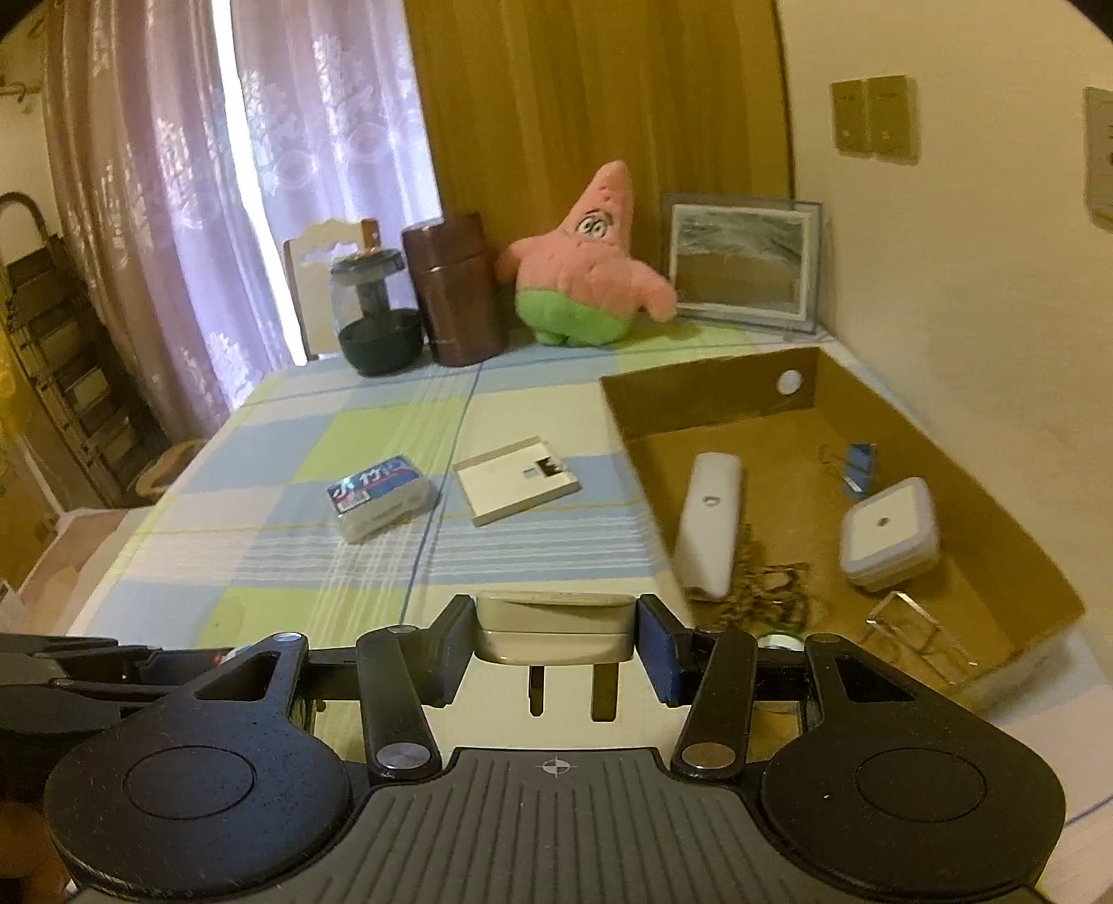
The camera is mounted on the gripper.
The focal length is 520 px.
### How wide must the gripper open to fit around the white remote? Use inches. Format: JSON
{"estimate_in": 1.5}

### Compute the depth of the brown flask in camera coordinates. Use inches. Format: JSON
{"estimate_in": 22.9}

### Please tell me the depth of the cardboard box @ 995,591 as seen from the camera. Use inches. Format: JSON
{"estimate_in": 9.1}

